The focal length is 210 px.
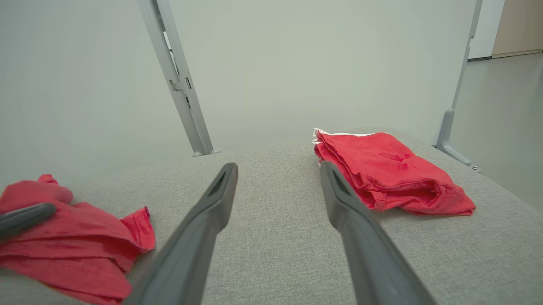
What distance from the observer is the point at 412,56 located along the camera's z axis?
70.0 cm

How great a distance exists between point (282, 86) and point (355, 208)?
2.175 ft

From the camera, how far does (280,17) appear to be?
0.605 meters

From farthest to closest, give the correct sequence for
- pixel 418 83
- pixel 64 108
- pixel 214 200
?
pixel 418 83 > pixel 64 108 > pixel 214 200

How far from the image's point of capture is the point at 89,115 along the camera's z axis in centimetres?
67.6

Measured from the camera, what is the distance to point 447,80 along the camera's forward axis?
75.4 cm

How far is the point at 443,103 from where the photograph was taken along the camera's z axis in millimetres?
796

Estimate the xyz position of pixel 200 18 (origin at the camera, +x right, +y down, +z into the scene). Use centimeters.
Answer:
(-20.0, -37.8, 58.4)

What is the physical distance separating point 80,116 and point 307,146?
2.484ft

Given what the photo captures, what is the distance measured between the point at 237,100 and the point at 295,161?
1.333 feet

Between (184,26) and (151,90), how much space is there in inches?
8.87

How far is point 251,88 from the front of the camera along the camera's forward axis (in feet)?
2.258

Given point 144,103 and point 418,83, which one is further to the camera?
point 418,83

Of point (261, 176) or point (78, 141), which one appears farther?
point (78, 141)

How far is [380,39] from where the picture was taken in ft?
2.176

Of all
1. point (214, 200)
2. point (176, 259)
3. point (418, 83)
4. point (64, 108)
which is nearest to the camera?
point (176, 259)

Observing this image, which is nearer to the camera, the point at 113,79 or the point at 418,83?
the point at 113,79

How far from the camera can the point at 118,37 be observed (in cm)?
58.9

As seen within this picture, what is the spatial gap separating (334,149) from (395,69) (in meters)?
0.621

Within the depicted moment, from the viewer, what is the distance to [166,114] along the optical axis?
2.312 ft

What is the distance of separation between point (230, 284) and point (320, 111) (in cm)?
65.3

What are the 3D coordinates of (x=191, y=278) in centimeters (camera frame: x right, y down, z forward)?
(-2.2, 3.6, 5.7)

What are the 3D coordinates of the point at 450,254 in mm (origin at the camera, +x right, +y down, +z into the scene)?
(177, 102, 198)
